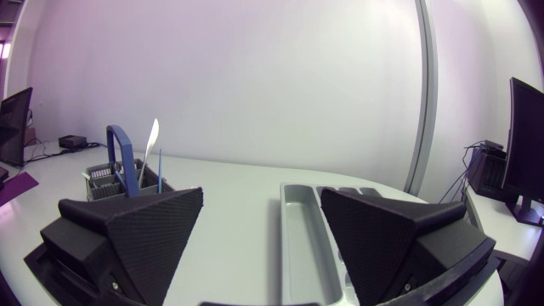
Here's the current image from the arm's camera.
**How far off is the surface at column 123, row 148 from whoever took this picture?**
20.8 cm

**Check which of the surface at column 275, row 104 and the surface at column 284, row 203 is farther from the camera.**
the surface at column 275, row 104

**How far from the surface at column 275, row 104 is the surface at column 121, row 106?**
78.3 cm

